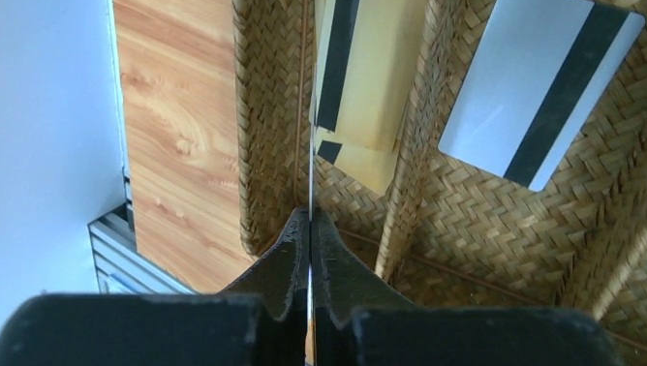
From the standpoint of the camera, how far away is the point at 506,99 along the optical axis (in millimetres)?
195

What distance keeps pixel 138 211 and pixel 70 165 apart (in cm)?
8.3

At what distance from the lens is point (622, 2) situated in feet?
0.525

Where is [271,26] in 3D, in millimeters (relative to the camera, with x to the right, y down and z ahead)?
(-26, -78, 206)

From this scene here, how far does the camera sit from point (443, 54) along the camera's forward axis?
17.6 cm

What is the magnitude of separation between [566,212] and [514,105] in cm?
6.0

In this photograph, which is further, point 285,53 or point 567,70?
point 285,53

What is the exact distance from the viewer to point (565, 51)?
175 mm

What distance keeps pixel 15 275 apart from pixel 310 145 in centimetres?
35.0

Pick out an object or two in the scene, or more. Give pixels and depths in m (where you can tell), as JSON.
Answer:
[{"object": "woven tray", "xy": [260, 107], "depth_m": 0.214}, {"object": "silver card", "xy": [532, 88], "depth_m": 0.187}, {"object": "thin card", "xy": [311, 175]}]

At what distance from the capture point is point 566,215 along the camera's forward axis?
0.680 ft

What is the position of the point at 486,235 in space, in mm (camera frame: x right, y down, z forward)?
(90, 29, 234)

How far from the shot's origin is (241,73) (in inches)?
7.37

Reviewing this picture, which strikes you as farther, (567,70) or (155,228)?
(155,228)

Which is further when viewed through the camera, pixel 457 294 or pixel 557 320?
pixel 457 294

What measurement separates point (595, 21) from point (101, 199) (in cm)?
47.2

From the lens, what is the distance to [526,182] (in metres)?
0.207

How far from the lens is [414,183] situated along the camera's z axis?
20.5 centimetres
